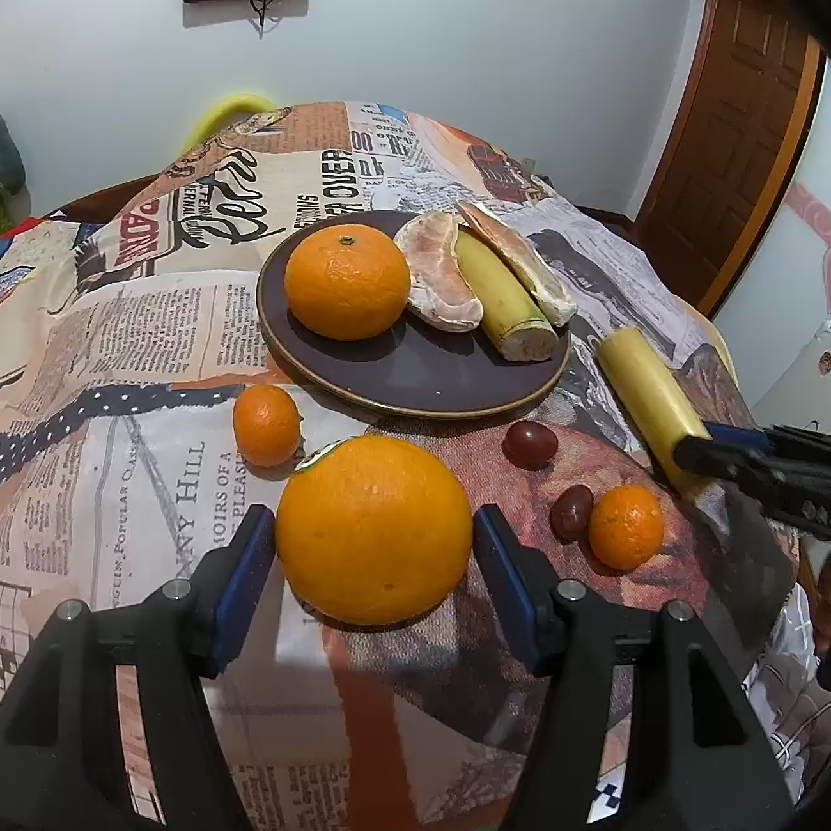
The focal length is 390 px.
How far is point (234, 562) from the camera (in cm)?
8.4
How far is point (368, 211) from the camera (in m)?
0.27
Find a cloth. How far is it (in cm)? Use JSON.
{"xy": [103, 379], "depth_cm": 17.0}
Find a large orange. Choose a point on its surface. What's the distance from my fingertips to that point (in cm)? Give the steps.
Where the fingertips would meet: pixel (376, 515), depth: about 13.1 cm
Large orange: pixel (373, 523), depth: about 10.0 cm
Forward = object depth - fingertip depth = 10.0 - 13.1 = -3.1 cm
Right of the fingertips: about -0.1 cm
Down from the fingertips: about -0.6 cm
Total distance = sqrt(forward^2 + right^2 + down^2) = sqrt((-3.1)^2 + (-0.1)^2 + (-0.6)^2) = 3.2 cm
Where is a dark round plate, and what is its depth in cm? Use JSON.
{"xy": [423, 371], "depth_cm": 20.8}
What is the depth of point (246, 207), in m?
0.36
